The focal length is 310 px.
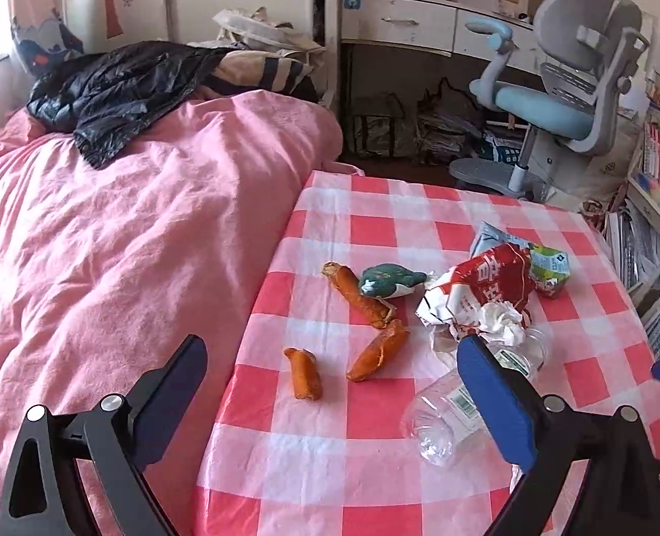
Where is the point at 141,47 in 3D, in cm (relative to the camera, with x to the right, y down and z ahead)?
(-55.5, -63.3, 61.5)

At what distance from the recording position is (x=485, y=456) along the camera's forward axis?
0.643 feet

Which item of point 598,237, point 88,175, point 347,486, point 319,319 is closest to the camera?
point 347,486

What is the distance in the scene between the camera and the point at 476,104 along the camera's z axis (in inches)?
55.67

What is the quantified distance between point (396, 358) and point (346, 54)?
1.211 m

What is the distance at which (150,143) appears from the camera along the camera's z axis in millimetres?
433

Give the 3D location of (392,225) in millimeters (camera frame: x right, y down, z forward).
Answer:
(81, -55, 396)

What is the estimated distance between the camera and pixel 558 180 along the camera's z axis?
3.016 ft

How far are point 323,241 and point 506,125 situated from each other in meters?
1.489

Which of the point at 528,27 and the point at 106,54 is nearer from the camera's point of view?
the point at 106,54

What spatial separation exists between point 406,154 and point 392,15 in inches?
27.79

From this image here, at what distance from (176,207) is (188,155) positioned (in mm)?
160

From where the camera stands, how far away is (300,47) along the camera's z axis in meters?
0.774

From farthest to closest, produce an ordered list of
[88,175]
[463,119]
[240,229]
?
[463,119] → [88,175] → [240,229]

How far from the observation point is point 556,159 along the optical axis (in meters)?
0.920

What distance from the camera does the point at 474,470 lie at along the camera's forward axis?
0.620 feet

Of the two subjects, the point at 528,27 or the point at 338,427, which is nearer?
the point at 338,427

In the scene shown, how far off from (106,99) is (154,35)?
63.8cm

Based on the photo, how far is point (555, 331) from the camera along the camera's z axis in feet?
0.912

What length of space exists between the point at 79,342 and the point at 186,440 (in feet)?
0.391

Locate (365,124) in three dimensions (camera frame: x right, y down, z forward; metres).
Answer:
(0.167, -0.661, 1.329)

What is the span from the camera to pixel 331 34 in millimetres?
837
